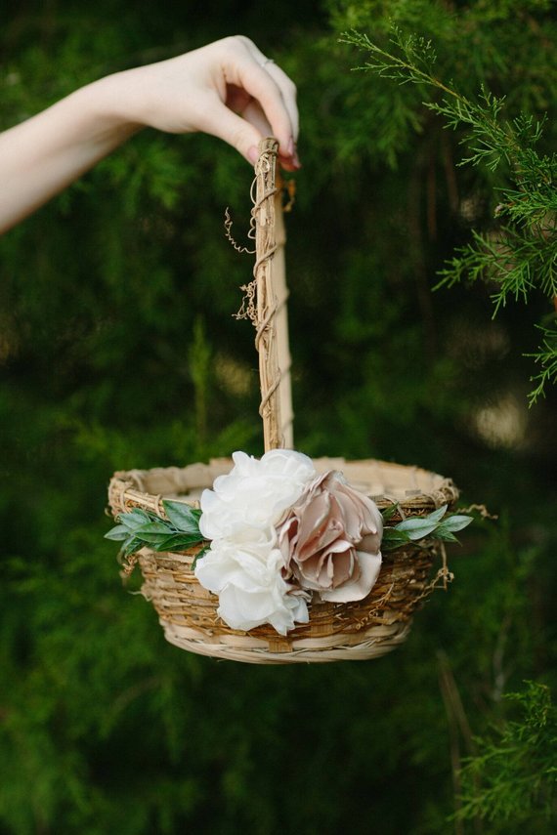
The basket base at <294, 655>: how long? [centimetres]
15.7 centimetres
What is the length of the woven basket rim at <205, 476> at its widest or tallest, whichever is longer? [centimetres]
27.7 centimetres
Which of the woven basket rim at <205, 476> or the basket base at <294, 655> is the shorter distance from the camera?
The basket base
